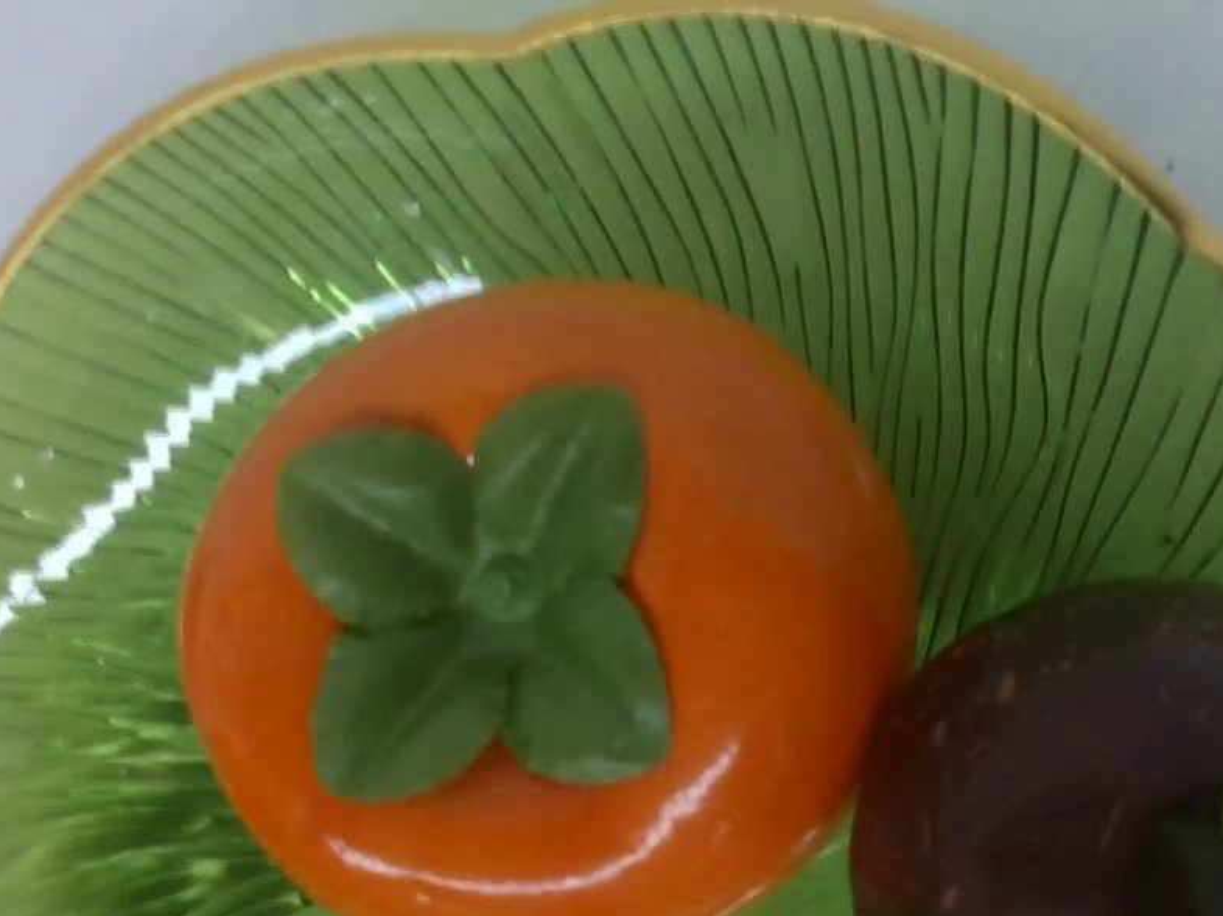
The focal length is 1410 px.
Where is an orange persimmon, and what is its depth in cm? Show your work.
Position in the image: (509, 868)
Opposite edges: (225, 787), (875, 462)
Span in the image = √((875 - 225)² + (787 - 462)²) = 727 px
Real span ≈ 8.1 cm
Distance from the camera = focal length × real span / span in the image = 1410 × 8.1 / 727 = 15.7 cm
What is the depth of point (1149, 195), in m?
0.163
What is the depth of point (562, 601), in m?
0.140
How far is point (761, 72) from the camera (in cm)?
17.8
